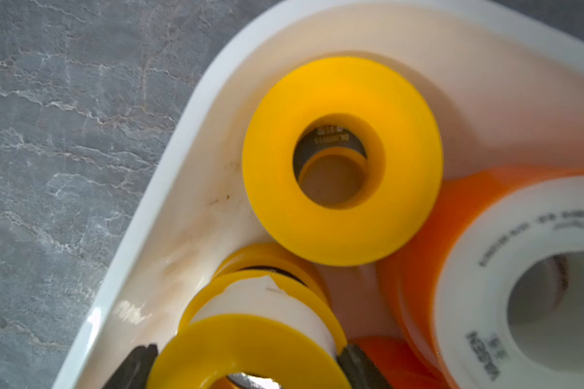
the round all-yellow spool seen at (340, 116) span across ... 6 cm
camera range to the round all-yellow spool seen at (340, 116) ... 10 cm
